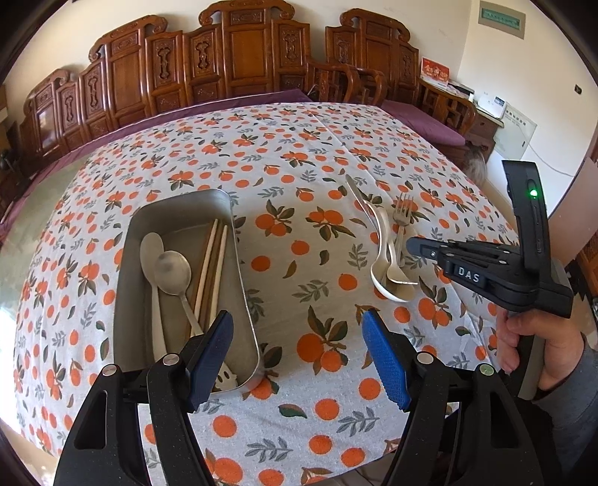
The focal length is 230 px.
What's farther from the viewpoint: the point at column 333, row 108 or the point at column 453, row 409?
That would be the point at column 333, row 108.
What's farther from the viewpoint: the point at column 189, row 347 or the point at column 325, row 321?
That would be the point at column 325, row 321.
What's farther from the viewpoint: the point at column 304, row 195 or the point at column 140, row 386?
That would be the point at column 304, row 195.
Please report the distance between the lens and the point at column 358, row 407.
Its depth is about 16.5 cm.
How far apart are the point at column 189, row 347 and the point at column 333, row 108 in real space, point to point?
72.5 cm
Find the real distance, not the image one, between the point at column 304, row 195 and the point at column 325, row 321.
Roughly 18.7 cm in a straight line.
